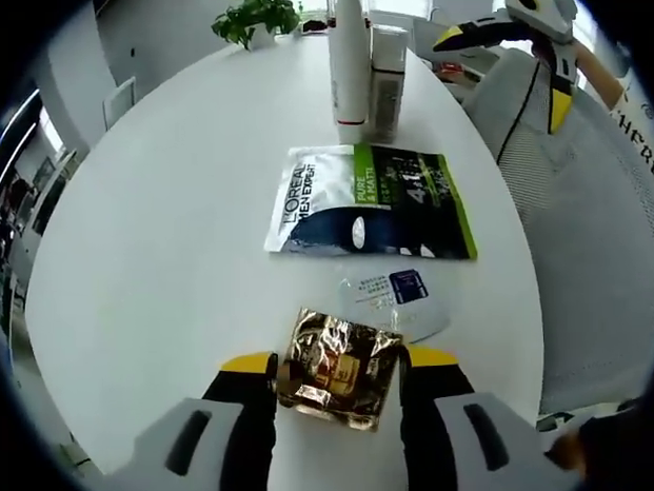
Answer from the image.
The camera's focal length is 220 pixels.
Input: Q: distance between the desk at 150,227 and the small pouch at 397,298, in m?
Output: Approx. 0.238 metres
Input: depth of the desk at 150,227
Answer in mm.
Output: Approx. 177 millimetres
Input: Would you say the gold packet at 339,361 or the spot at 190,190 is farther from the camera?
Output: The spot at 190,190
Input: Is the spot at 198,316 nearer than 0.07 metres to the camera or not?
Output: Nope
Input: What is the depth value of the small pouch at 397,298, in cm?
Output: Approx. 13.2 centimetres
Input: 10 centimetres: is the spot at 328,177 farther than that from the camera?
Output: Yep
